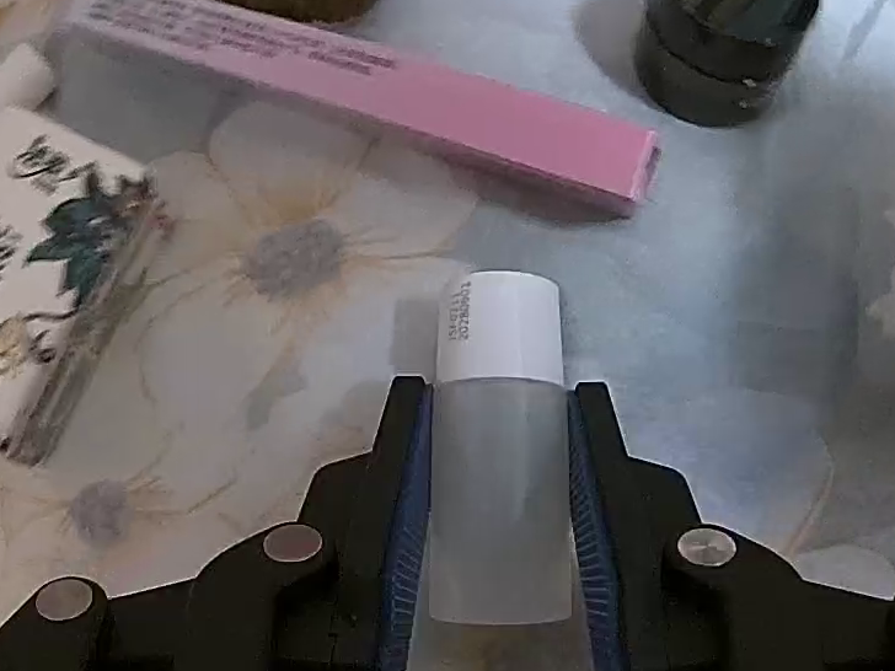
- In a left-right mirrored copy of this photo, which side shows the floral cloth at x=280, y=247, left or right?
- Right
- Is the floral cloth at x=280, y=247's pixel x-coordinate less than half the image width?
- Yes
